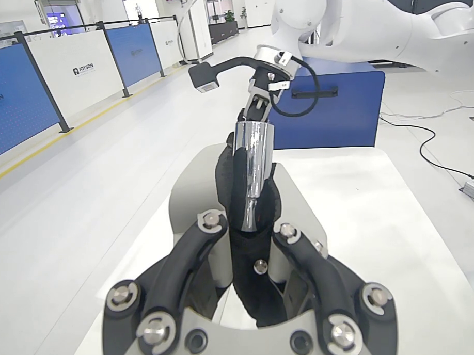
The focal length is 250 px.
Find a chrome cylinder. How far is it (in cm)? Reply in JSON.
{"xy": [254, 138], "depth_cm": 12.3}
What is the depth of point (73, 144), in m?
2.750
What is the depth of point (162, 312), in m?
0.065
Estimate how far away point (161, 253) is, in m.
0.458
